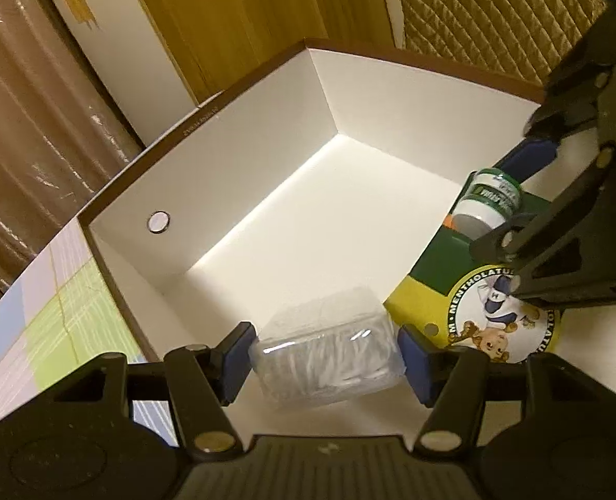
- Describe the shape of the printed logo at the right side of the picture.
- The logo is round, like a circle.
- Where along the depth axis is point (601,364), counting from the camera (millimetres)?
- 186 millimetres
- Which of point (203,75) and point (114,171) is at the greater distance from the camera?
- point (114,171)
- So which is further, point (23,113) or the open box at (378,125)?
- point (23,113)
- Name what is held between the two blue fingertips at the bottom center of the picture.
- A clear plastic-wrapped package
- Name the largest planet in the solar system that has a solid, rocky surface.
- Earth
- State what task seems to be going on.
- Grippers seem to be packing items into a box or taking them out of it.
